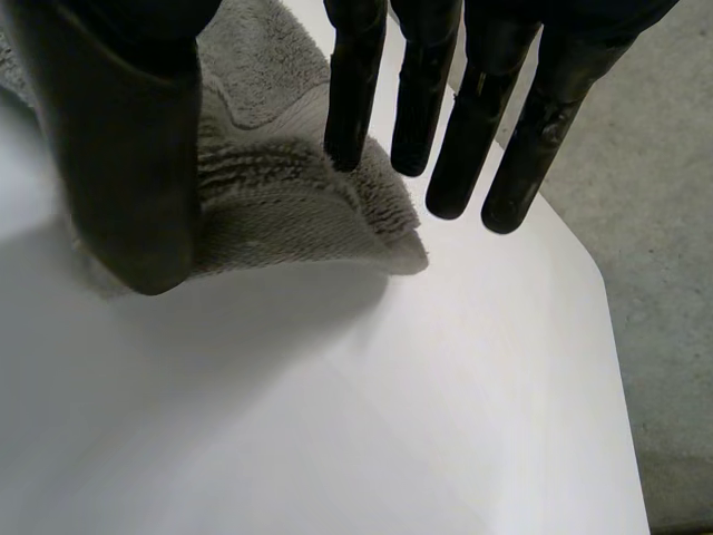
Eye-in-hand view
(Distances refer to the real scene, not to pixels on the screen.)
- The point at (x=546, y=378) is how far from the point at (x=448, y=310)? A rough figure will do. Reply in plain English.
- Best guess: 11 centimeters.
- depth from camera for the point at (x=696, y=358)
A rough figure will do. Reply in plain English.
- Somewhere near 67 centimeters.
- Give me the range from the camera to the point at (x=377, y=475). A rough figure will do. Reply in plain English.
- Approximately 17 centimeters.
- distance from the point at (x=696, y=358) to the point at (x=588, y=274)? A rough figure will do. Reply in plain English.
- Around 28 centimeters.
